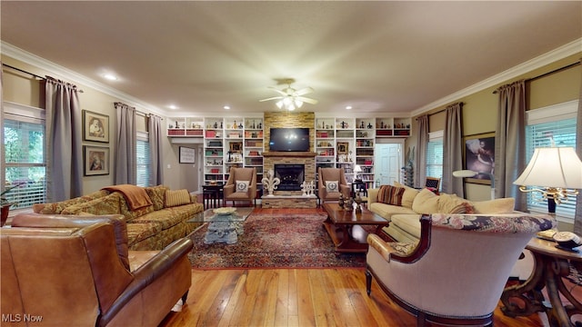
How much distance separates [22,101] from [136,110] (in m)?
2.28

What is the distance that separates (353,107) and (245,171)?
3.56 metres

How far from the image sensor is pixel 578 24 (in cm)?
233

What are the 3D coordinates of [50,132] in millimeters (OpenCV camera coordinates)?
(-3592, -469, 3260)

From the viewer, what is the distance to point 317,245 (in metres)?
3.23

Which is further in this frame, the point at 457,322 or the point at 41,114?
the point at 41,114

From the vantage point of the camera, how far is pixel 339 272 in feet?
8.15

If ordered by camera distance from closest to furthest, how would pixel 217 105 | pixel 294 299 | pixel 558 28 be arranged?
pixel 294 299
pixel 558 28
pixel 217 105

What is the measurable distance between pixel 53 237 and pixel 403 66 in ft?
13.5

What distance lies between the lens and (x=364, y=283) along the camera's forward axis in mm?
2268

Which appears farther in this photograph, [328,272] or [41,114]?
[41,114]

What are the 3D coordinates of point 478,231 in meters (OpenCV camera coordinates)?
(1.05, 0.38, 1.22)

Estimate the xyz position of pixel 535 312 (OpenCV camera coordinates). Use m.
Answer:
(1.91, 1.16, 1.71)

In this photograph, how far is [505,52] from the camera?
2.94 metres

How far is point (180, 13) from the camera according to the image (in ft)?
7.00

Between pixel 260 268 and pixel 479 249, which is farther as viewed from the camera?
pixel 260 268

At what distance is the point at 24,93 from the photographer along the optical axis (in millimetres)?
3082

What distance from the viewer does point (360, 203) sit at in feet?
11.3

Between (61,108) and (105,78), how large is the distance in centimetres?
89

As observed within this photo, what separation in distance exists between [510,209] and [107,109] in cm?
662

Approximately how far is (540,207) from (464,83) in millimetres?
2379

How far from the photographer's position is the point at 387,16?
85.8 inches

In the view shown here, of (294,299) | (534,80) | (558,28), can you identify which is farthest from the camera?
(534,80)
